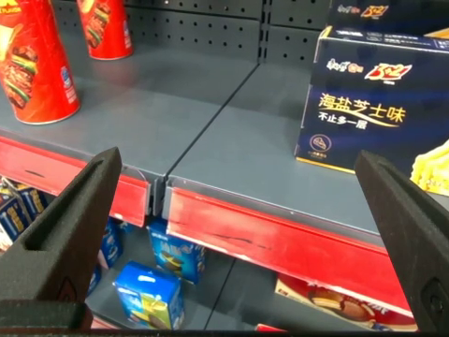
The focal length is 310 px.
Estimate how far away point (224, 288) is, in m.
0.630
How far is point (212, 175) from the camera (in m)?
0.259
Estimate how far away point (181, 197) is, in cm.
25.3
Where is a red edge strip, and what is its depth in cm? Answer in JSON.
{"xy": [323, 257], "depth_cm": 22.0}
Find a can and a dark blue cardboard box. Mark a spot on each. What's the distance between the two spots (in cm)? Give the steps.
Can: at (15, 22), depth ≈ 27.3 cm
Dark blue cardboard box: at (148, 288), depth ≈ 51.4 cm
Offset in the image plane ≈ 34.1 cm
Depth offset = 51.4 - 27.3 = 24.1 cm
Straight-line distance = √(offset in the image plane² + depth offset²) = √(34.1² + 24.1²) = 41.8 cm
